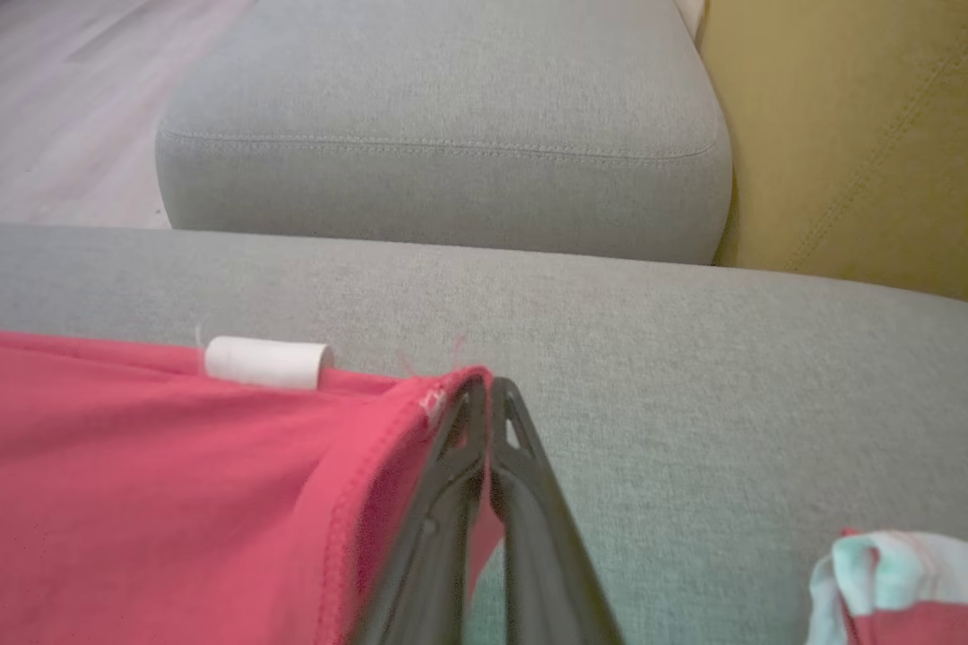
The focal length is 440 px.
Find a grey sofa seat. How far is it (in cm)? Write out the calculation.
Position in the image: (496, 124)
Opposite edges: (172, 97), (726, 134)
Size in pixels = sqrt((726 - 172)^2 + (134 - 97)^2) = 555 px
Real size ≈ 50.6 cm
Distance = focal length * real size / size in pixels = 440 * 50.6 / 555 = 40.1 cm
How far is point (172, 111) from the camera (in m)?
0.39
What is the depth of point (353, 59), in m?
0.40
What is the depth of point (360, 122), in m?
0.37
